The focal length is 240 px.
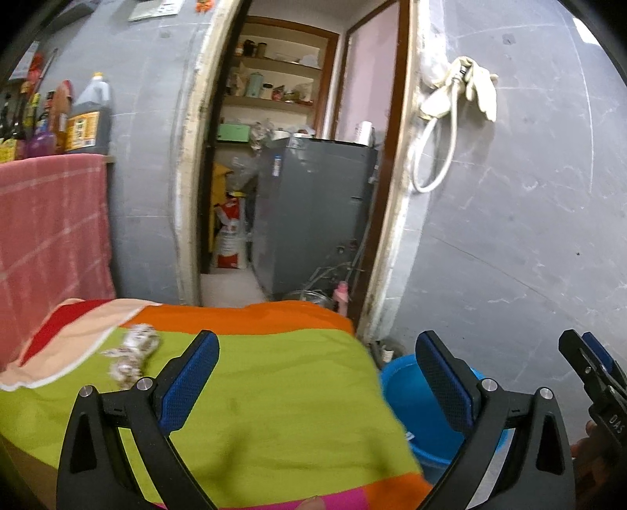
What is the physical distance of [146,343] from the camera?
20.9 cm

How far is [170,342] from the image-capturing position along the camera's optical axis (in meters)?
0.24

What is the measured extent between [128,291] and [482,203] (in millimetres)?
1151

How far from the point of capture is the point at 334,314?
0.39 metres

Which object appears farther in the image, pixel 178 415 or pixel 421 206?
pixel 421 206

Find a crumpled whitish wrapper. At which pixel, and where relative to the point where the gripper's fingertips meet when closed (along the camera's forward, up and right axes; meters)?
(131, 353), offset (0.053, -0.057, -0.191)

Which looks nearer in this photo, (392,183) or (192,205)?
(192,205)

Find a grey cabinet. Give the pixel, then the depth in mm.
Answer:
(313, 212), 1121 mm

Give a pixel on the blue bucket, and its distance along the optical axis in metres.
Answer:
[399,396], 0.435 metres

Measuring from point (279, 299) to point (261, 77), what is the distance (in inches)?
67.94

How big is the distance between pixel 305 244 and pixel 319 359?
93.0 cm

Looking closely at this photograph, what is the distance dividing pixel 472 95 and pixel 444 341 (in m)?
0.84

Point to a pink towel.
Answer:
(51,243)

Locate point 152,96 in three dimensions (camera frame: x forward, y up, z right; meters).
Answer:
(0.412, 0.449, -0.436)

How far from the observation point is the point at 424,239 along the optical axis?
865 mm

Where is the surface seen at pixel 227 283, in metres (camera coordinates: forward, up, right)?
(1.426, -0.115, -0.542)

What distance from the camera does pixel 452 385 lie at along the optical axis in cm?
7.0

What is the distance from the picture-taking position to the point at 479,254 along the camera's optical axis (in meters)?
0.63

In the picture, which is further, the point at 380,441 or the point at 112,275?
the point at 112,275

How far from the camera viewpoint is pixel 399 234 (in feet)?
2.85

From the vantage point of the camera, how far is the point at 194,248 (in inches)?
26.64
